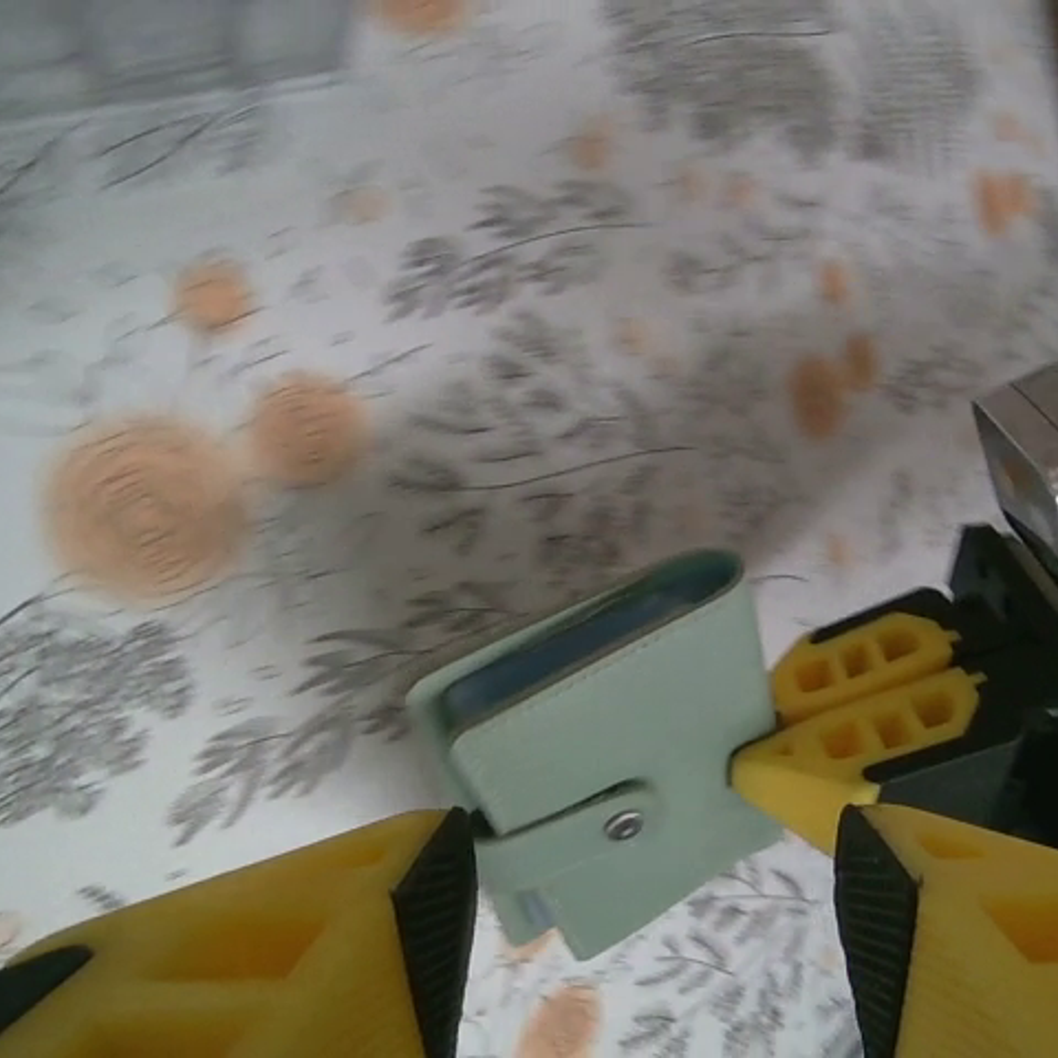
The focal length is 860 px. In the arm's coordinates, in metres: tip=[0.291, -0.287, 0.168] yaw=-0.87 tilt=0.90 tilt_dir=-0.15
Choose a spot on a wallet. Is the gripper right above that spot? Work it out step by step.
Wallet: at (602, 750)
Going straight down, the gripper lands at: (222, 722)
Gap right in the picture ≈ 0.059 m
Gap up in the picture ≈ -0.006 m
Picture right, in the arm's axes = (cos(yaw), sin(yaw)) = (cos(-0.87), sin(-0.87)) = (0.645, -0.764)
Picture up, in the arm's axes = (-sin(yaw), cos(yaw)) = (0.764, 0.645)
Move = gap right · picture right + gap up · picture up = 0.059 · (0.645, -0.764) + (-0.006) · (0.764, 0.645) = (0.033, -0.049) m
New position = tip + move = (0.291, -0.287) + (0.033, -0.049) = (0.324, -0.336) m
Distance to move = √(0.033² + (-0.049)²) = 0.059 m
Lined up (within 0.02 m)? 0.059 ≥ 0.02, so no
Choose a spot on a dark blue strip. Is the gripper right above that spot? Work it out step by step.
Dark blue strip: at (569, 644)
Going straight down, the gripper lands at: (222, 722)
Gap right in the picture ≈ 0.047 m
Gap up in the picture ≈ 0.018 m
Picture right, in the arm's axes = (cos(yaw), sin(yaw)) = (cos(-0.87), sin(-0.87)) = (0.645, -0.764)
Picture up, in the arm's axes = (-sin(yaw), cos(yaw)) = (0.764, 0.645)
Move = gap right · picture right + gap up · picture up = 0.047 · (0.645, -0.764) + 0.018 · (0.764, 0.645) = (0.044, -0.024) m
New position = tip + move = (0.291, -0.287) + (0.044, -0.024) = (0.335, -0.311) m
Distance to move = √(0.044² + (-0.024)²) = 0.050 m
Lined up (within 0.02 m)? 0.050 ≥ 0.02, so no
